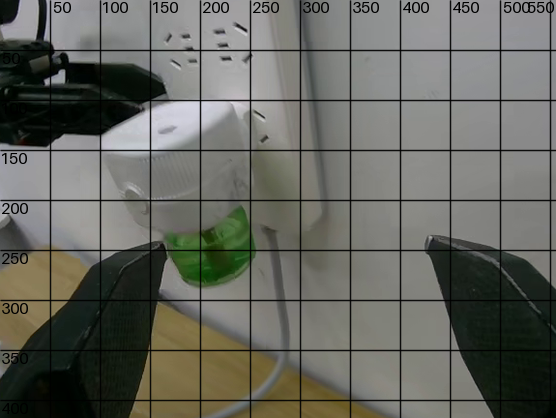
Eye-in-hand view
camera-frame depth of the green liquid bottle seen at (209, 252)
177 millimetres
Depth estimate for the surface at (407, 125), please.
187 millimetres
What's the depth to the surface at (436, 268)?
101 millimetres
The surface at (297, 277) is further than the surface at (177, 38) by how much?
91 millimetres
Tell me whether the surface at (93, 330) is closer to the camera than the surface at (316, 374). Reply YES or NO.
YES
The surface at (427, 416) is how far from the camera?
284 millimetres
